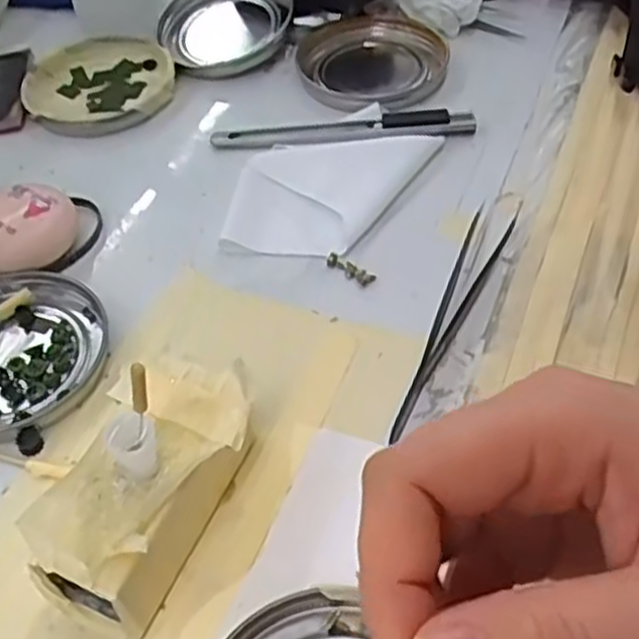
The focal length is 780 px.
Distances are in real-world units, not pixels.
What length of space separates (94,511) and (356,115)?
241 millimetres

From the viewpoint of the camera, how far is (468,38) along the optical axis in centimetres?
43.6

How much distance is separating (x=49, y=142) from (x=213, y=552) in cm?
24.3

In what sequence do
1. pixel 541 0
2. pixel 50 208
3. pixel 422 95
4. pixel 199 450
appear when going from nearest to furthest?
pixel 199 450
pixel 50 208
pixel 422 95
pixel 541 0

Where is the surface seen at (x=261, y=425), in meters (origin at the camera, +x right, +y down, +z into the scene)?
(-0.021, 0.038, 0.276)

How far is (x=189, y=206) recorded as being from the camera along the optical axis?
363 mm

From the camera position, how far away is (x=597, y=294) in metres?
0.30

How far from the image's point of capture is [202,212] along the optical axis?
1.173 feet

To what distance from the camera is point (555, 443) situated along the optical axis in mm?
159

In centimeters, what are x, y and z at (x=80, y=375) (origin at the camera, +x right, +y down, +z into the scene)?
(-9.2, 2.1, 29.5)

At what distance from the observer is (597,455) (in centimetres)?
15.9

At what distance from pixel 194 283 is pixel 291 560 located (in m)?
0.13

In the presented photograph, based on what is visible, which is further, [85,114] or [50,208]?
[85,114]

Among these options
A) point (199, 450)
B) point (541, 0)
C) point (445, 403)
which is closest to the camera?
point (199, 450)

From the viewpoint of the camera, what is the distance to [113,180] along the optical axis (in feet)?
1.22

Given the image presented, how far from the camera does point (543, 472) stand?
16.1cm

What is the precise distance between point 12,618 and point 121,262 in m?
0.15

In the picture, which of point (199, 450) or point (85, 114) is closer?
point (199, 450)

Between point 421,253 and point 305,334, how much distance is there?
6.2cm

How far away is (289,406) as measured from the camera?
280 millimetres

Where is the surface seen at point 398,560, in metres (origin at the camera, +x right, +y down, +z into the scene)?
(0.015, 0.047, 0.152)

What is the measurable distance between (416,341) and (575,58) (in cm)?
21.5

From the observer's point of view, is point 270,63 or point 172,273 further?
point 270,63
